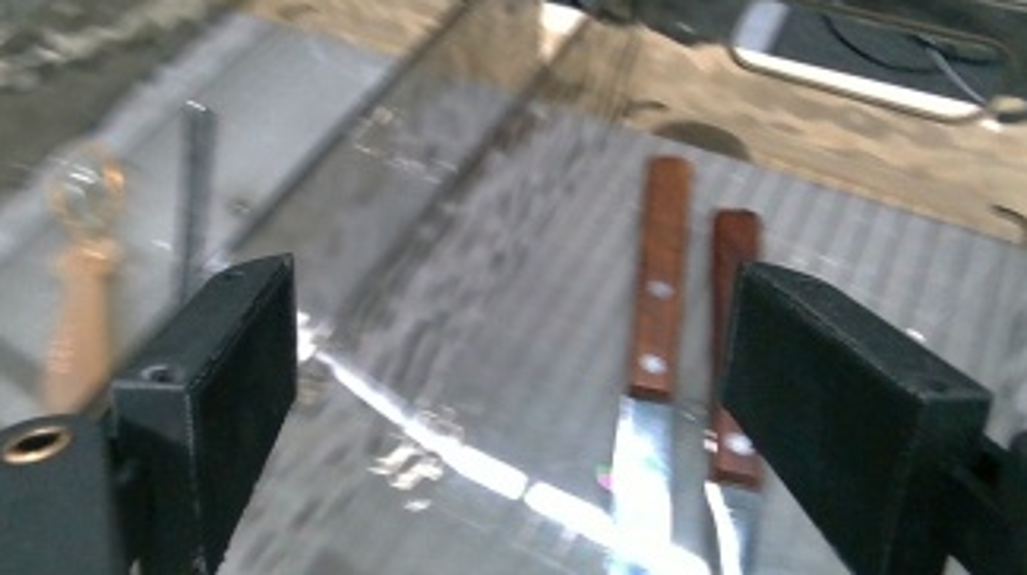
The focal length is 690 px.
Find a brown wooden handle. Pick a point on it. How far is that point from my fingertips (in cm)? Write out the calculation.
Where the fingertips would meet: at (495, 303), depth ≈ 11.2 cm
Brown wooden handle: at (80, 339), depth ≈ 23.9 cm
Ahead = object depth - fingertip depth = 23.9 - 11.2 = 12.7 cm
Right of the fingertips ≈ -13.5 cm
Down from the fingertips ≈ 2.2 cm
Distance = √(ahead² + right² + down²) = √(12.7² + (-13.5)² + 2.2²) = 18.7 cm
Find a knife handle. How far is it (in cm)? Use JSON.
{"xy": [662, 241], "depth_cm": 23.7}
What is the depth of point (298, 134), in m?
0.306
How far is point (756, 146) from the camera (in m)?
0.270
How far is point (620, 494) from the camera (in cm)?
19.5
